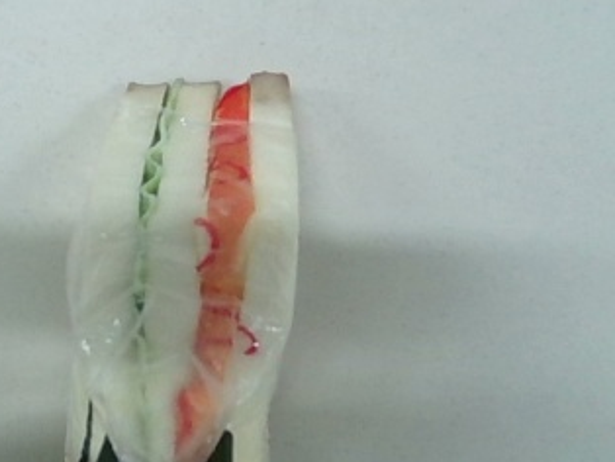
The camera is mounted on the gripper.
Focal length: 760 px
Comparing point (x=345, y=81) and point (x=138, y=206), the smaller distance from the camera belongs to point (x=138, y=206).
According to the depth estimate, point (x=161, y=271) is 158 mm from the camera.
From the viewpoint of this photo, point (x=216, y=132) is 194 mm away.
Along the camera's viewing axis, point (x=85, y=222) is 172 mm out.
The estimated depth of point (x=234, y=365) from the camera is 152 mm.
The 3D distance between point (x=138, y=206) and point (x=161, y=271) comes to 20 mm.
